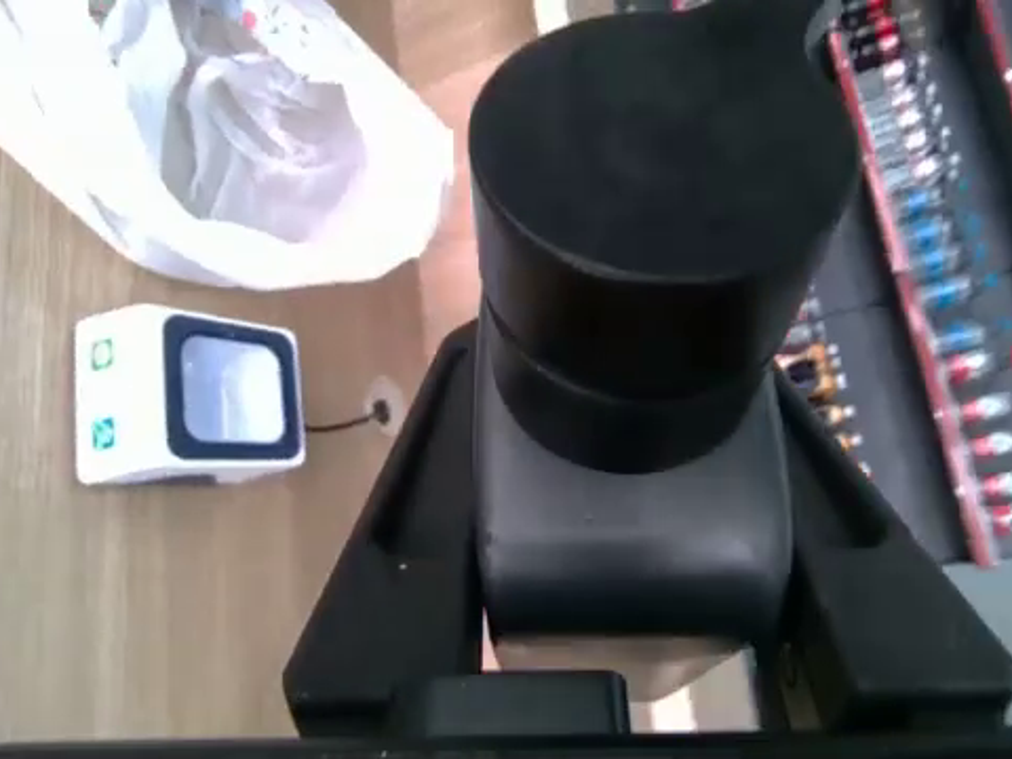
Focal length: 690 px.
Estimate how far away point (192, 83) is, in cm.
50.6
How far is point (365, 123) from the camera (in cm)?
53.8
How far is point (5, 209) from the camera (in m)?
0.375
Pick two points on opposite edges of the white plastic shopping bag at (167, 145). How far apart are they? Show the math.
True span ≈ 29.2 cm
Opposite edges: (1, 145), (450, 145)
Span in pixels = 450 − 1 = 449 px
